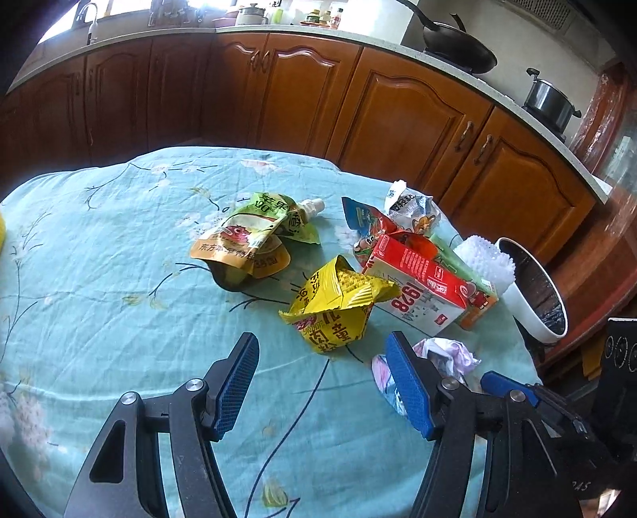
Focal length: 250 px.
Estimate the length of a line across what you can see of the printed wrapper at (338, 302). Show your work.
True size ~ 4.8 cm
Edges: (310, 276), (365, 327)
Size in pixels = sqrt((365 - 310)**2 + (327 - 276)**2) = 75 px
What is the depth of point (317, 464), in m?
0.114
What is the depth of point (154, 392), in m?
0.113
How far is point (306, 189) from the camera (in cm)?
29.3
